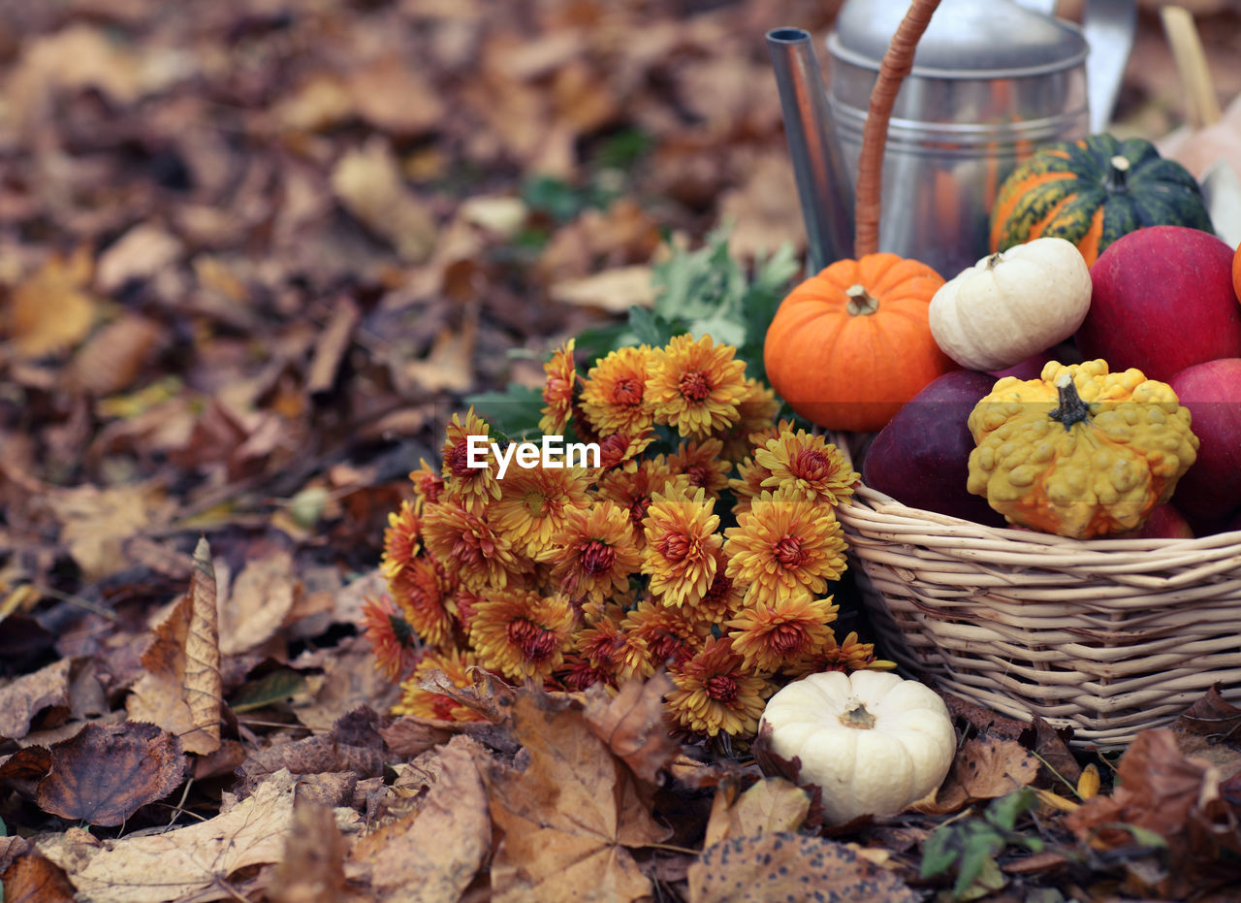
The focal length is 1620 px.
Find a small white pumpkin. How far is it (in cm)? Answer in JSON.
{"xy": [863, 740], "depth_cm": 66.8}
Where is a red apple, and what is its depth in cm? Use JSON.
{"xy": [932, 450], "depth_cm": 71.9}
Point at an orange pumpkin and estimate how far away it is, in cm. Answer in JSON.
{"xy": [855, 343], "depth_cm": 77.2}
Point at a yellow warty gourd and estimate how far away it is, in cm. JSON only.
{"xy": [1078, 447], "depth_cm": 67.1}
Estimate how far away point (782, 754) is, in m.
0.674
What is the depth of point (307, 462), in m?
1.051
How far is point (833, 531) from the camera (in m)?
0.702
